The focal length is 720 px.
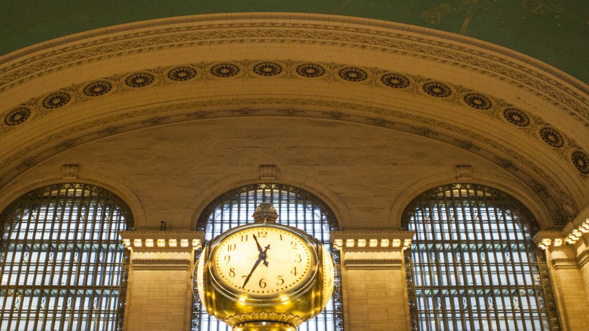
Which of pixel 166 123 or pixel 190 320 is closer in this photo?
pixel 190 320

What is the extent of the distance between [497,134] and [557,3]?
4386 mm

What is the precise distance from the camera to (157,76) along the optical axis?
16521mm

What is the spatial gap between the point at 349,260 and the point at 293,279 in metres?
13.3

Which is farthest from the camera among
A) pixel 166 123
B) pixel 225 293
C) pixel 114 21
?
pixel 166 123

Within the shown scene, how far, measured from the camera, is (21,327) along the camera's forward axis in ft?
49.9

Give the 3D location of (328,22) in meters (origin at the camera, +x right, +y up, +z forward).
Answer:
(0.70, 2.94, 14.92)

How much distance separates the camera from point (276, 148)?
1745cm

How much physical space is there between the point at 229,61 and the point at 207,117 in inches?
78.0

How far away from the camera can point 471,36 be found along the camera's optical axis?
48.4 feet

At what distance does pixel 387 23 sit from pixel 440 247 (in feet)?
17.1

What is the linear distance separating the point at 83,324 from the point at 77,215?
2.73 meters

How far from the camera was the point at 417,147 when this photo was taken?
695 inches

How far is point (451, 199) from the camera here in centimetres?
1720

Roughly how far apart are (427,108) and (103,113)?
7.72 m

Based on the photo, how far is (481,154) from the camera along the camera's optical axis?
1770cm

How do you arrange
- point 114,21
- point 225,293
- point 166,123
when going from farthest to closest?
point 166,123 → point 114,21 → point 225,293

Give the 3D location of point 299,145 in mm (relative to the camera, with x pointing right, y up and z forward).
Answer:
(128, 480, 17491)

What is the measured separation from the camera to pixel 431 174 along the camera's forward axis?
17.3 metres

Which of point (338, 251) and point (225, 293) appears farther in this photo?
point (338, 251)

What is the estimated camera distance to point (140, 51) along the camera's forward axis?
50.5ft

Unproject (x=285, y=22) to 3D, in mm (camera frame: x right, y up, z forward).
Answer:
(-197, 2959, 14948)

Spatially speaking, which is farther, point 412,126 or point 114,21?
point 412,126
